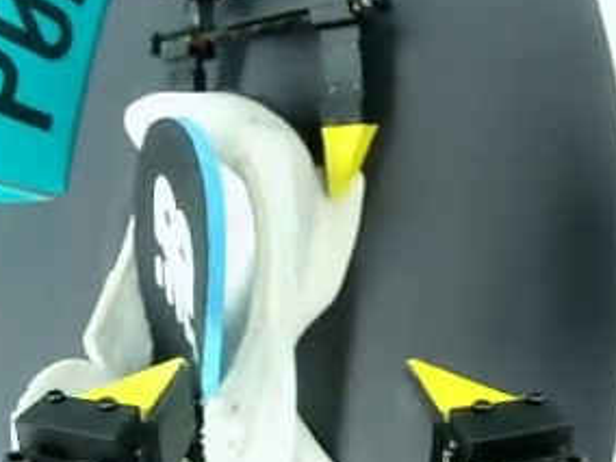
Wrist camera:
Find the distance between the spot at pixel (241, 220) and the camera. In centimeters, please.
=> 17.1 centimeters
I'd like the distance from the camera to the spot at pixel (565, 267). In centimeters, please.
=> 20.3 centimeters
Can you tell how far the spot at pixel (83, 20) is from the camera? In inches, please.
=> 13.3 inches
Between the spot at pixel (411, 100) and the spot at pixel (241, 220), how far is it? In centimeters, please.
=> 12.8 centimeters
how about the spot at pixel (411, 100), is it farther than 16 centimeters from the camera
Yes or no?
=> Yes
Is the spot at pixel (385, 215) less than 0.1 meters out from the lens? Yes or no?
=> No
